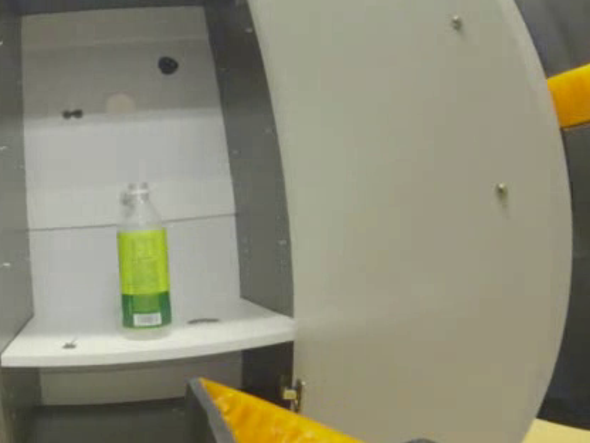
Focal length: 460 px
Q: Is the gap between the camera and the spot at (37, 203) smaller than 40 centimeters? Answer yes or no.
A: No
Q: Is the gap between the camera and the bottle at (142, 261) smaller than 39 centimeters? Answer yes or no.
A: No
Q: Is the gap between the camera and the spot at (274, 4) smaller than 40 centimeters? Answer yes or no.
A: No
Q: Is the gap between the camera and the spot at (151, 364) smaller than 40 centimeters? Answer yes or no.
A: No
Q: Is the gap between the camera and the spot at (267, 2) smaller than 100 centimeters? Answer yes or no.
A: Yes
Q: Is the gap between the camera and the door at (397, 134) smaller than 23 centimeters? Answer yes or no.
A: No
